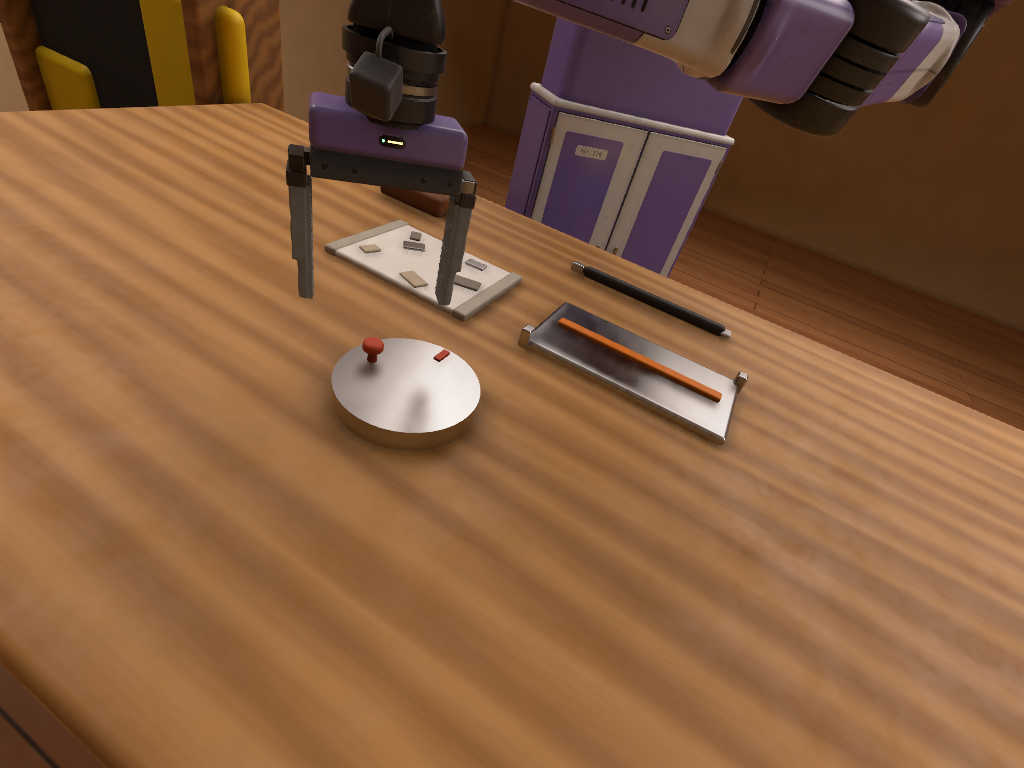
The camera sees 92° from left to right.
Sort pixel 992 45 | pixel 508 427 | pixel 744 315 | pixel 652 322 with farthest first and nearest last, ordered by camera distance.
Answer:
pixel 992 45
pixel 744 315
pixel 652 322
pixel 508 427

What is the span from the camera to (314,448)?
41.2 cm

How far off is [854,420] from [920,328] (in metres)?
3.62

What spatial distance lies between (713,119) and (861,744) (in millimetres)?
1246

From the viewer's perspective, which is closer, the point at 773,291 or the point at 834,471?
the point at 834,471

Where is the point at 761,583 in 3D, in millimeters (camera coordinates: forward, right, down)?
(413, 209, 167)

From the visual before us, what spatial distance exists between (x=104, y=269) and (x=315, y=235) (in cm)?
25.0

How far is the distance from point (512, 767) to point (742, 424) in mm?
448

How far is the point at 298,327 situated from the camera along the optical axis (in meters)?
0.53

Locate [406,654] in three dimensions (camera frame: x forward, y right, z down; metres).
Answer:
(0.307, -0.066, 0.169)

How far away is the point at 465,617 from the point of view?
333 millimetres

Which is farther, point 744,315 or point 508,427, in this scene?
point 744,315

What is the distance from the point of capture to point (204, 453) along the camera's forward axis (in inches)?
15.11

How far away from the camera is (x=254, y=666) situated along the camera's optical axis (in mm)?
283

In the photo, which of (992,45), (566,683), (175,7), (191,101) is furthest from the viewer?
(992,45)

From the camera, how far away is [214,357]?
46.7cm

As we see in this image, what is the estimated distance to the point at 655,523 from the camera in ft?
1.43

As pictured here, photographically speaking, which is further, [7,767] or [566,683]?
[7,767]

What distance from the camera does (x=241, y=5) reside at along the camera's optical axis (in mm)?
1048

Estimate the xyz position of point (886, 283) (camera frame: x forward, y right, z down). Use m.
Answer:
(4.032, 3.069, -0.823)

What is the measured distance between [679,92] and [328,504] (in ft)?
3.86

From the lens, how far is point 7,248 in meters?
0.52

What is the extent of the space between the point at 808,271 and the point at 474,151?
2861 millimetres
